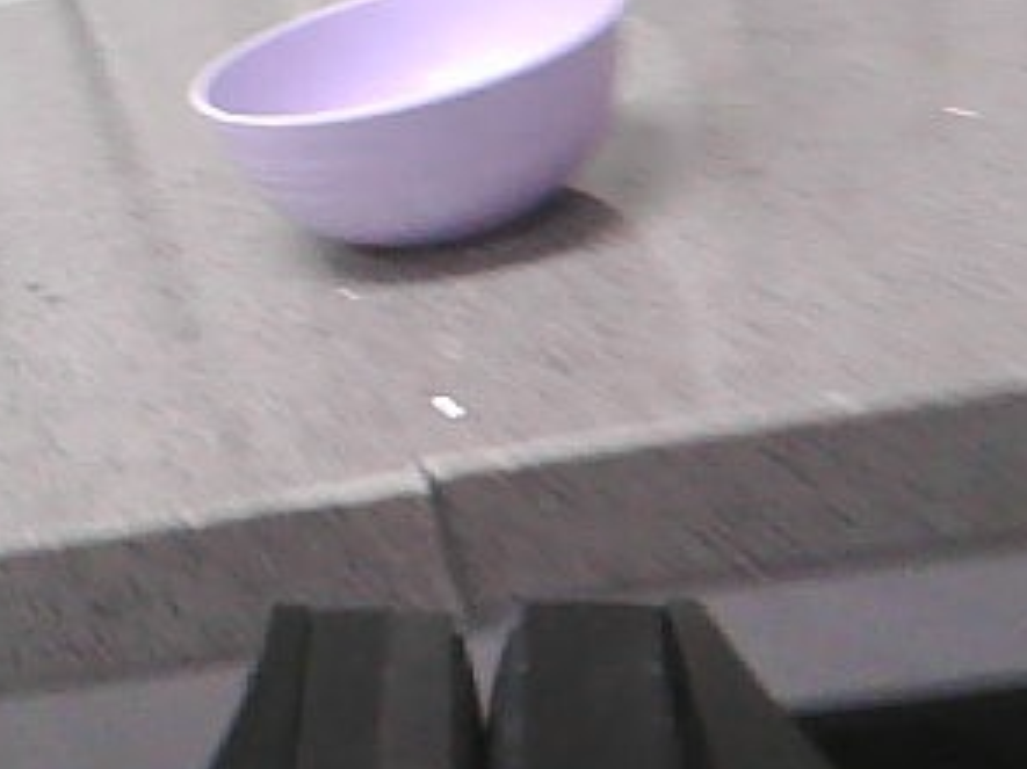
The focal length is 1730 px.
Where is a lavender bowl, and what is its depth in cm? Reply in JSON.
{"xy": [409, 116], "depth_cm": 46.3}
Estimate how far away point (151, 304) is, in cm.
53.2
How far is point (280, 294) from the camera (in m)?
0.52
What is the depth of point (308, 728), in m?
0.10
